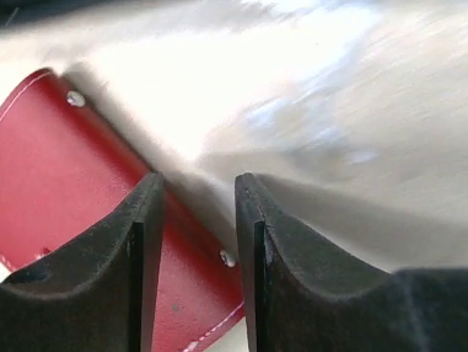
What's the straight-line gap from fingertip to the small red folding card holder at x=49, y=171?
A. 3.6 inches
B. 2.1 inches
B.
